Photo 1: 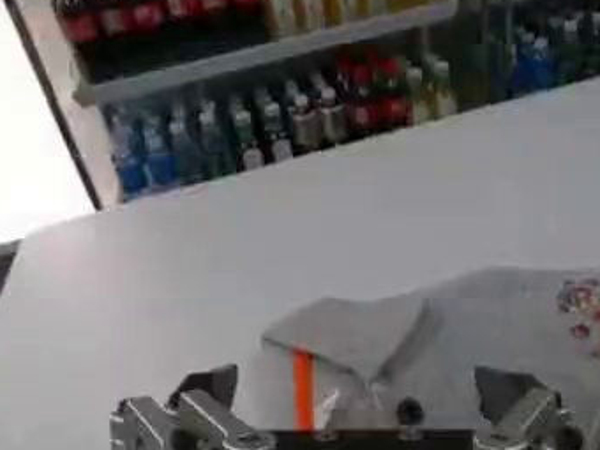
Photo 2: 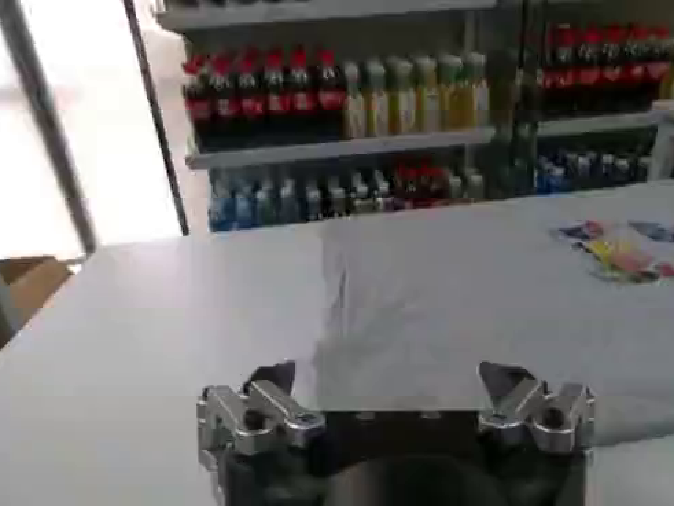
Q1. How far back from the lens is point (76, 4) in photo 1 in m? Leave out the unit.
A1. 1.221

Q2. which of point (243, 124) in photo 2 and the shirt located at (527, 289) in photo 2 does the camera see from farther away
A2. point (243, 124) in photo 2

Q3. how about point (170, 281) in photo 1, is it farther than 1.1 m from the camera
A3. No.

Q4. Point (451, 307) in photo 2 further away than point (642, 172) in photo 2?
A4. No.

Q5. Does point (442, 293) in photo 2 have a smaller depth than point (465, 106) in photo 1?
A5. Yes.

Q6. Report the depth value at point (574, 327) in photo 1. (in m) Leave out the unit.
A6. 0.346

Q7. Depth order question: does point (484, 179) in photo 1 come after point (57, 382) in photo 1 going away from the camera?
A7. Yes.

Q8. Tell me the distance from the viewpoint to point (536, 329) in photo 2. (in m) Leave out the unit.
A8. 0.353

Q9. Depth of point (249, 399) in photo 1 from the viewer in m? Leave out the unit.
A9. 0.363

